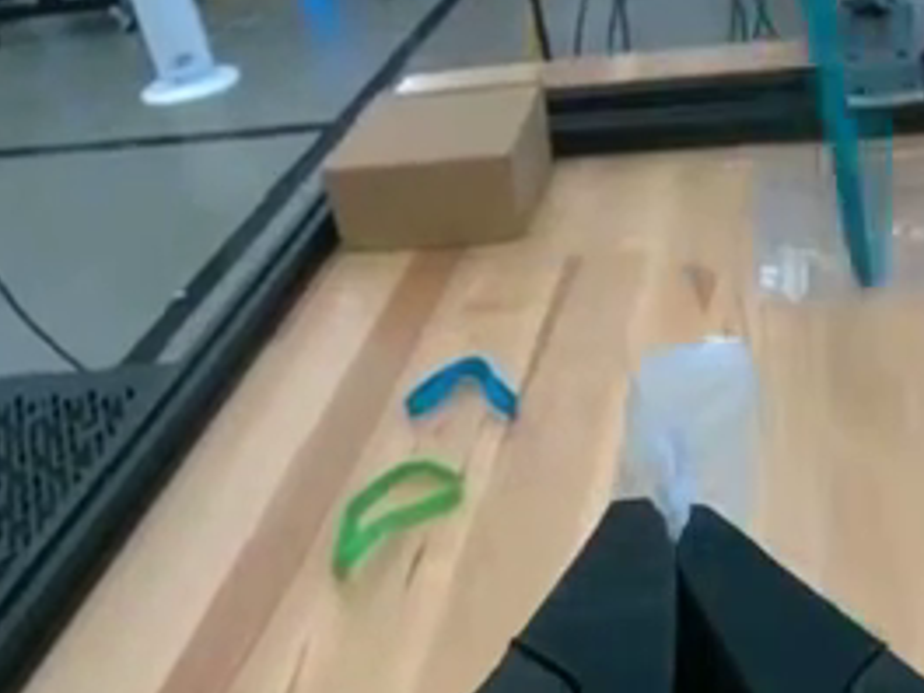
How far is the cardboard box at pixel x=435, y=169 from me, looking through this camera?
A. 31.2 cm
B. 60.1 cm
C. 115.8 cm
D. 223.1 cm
B

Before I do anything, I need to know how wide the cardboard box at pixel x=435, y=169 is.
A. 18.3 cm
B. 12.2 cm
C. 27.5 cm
B

